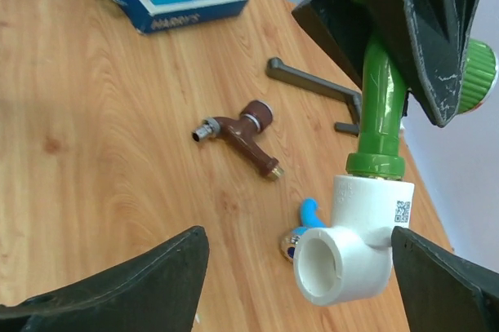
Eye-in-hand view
### From the viewpoint of someone standing in front of the camera but facing toward the lens, on which side, left or right, does the white elbow fitting @ (343, 254) sit relative to the brown faucet @ (238, 130)?
Left.

### To focus on the white elbow fitting @ (343, 254) instead of the brown faucet @ (238, 130), should a photographer set the lens nearer or farther?
Nearer.

### If the box drawn around the brown faucet @ (238, 130) is expanded until it covers the white elbow fitting @ (343, 254) too, which vertical edge of the box stays where it was, the left or right one?
Left.

